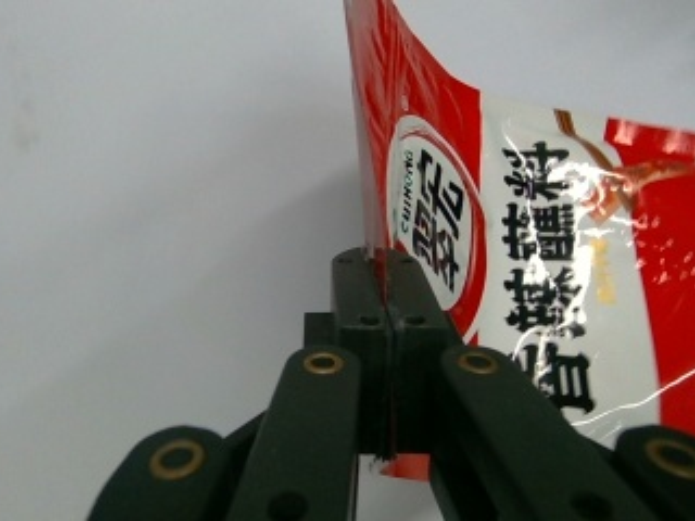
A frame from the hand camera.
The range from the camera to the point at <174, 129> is twenty-two centimetres.
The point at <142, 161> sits twenty-one centimetres from the camera.
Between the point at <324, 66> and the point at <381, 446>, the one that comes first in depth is the point at <381, 446>.
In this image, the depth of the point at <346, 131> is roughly twenty-three centimetres.
